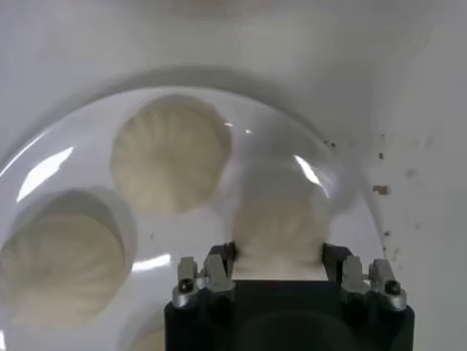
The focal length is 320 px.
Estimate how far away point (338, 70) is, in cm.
27.7
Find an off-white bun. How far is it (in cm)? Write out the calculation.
Pixel: (60, 273)
Edges: (51, 217), (67, 326)
Size in pixels = √((67 - 51)² + (326 - 217)²) = 110 px
True size ≈ 7.8 cm
Distance from the camera = focal length · true size / size in pixels = 320 · 7.8 / 110 = 22.7 cm
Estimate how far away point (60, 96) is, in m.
0.25
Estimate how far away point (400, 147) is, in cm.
28.2
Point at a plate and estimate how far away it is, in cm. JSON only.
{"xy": [282, 160], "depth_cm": 25.3}
